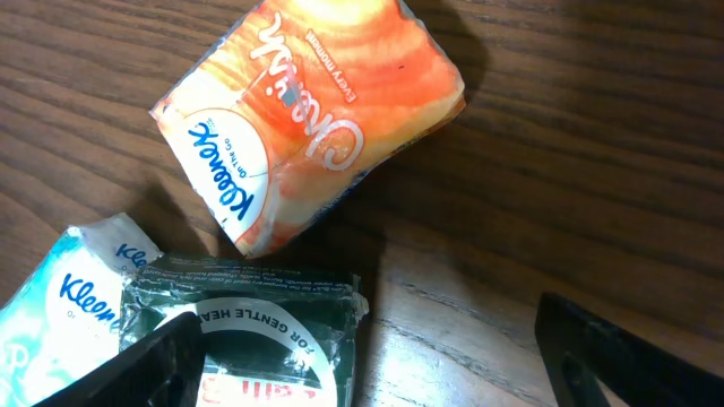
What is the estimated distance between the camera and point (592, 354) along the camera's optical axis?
0.072 m

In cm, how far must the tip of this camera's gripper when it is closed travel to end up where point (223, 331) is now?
3.5

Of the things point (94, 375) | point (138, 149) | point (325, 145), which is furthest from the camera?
point (138, 149)

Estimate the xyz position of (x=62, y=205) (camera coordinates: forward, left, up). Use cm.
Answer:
(15.3, 12.5, -0.1)

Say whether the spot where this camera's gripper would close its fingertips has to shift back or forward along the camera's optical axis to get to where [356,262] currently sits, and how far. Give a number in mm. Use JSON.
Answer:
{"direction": "forward", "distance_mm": 25}

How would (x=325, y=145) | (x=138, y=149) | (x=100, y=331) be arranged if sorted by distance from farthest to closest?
(x=138, y=149), (x=100, y=331), (x=325, y=145)

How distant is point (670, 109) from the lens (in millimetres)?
95

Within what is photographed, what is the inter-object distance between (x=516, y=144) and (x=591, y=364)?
59 millimetres

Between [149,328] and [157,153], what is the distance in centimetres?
7.0

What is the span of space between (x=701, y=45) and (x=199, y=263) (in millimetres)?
148

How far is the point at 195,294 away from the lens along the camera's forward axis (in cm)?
9.5

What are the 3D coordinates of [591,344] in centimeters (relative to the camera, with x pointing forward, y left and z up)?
(7.2, -4.6, -2.8)

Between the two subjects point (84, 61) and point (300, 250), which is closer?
point (300, 250)

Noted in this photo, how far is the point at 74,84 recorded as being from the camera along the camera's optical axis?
14.8 cm

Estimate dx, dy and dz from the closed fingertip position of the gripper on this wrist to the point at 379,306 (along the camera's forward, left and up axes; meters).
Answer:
(0.024, -0.007, 0.001)

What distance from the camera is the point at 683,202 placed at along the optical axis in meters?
0.095

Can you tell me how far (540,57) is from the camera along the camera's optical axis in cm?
10.2

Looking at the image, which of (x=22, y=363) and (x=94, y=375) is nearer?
(x=94, y=375)

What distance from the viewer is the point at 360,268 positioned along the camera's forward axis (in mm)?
120

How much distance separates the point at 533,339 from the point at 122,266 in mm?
127

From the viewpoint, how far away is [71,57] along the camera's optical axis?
148 millimetres

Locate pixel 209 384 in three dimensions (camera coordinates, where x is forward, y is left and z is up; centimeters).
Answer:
(9.7, 4.0, -4.9)

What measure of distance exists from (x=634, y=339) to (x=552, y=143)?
0.055 m

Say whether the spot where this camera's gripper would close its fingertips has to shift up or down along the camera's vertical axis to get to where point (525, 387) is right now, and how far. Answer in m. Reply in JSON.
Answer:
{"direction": "down", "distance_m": 0.020}

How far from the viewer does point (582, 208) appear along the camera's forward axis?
10.1 centimetres

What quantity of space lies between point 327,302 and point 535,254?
0.061 meters

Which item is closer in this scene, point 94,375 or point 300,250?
point 94,375
